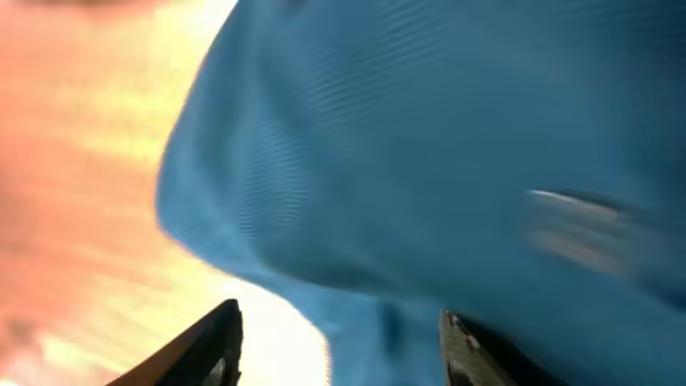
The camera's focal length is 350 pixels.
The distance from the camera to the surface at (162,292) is 23.4 centimetres.
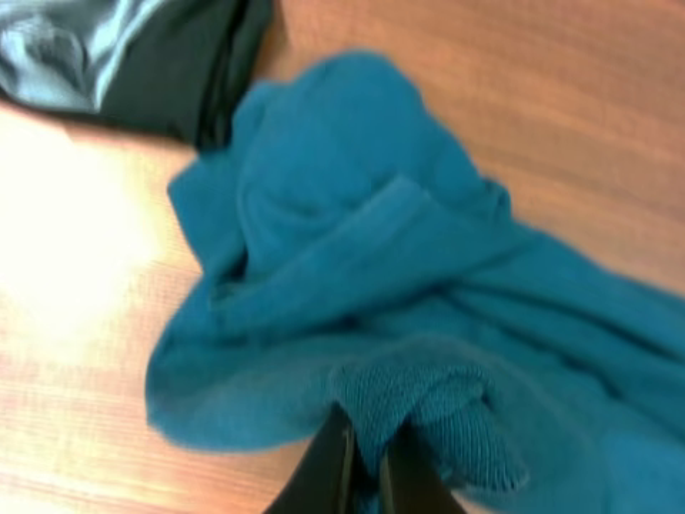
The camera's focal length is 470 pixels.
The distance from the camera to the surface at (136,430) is 30.6 centimetres.
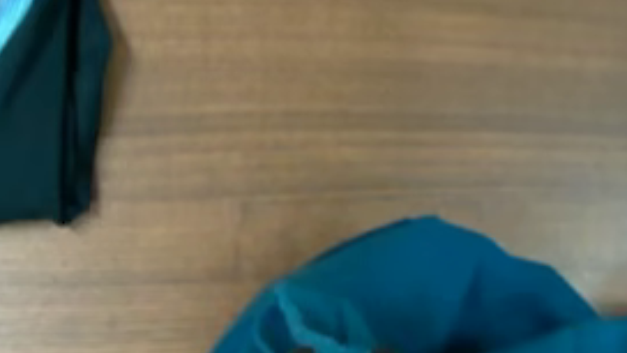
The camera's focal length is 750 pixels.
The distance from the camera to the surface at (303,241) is 49.3 centimetres.
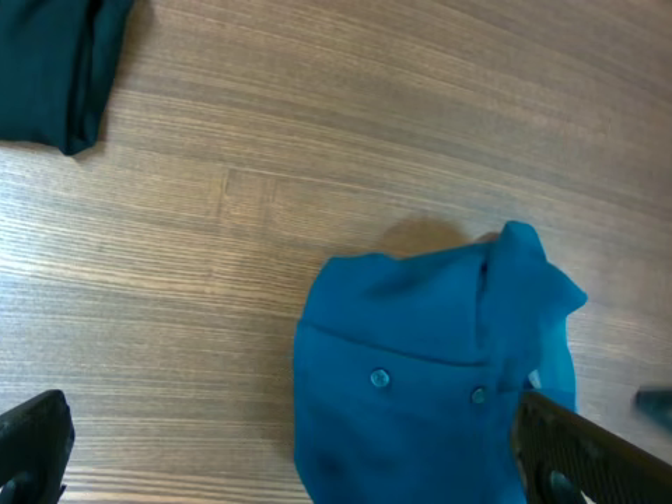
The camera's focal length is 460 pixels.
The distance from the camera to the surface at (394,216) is 37.9 centimetres.
